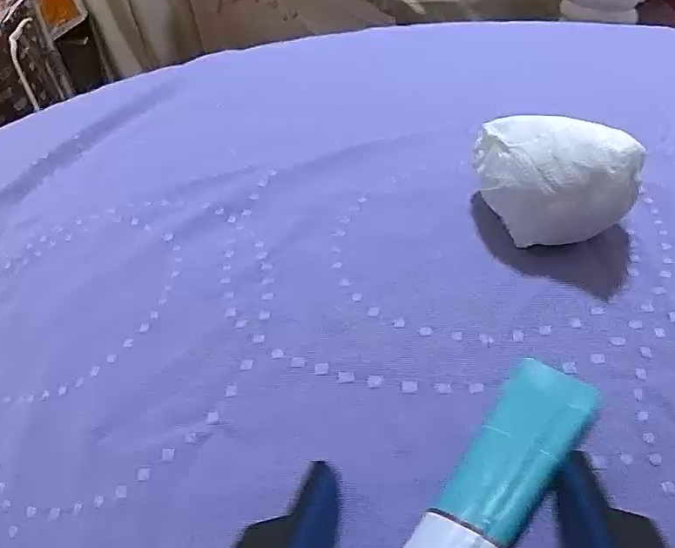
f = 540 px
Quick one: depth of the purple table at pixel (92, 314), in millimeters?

Approx. 183 mm

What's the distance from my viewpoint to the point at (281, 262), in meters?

Approx. 0.180 m

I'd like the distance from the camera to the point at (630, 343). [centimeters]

Approx. 13.1 cm

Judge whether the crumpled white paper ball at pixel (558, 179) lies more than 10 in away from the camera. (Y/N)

N

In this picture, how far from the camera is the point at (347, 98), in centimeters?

Approx. 25.4 cm

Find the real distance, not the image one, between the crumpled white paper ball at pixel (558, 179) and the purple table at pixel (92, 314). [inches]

Approx. 6.4 in

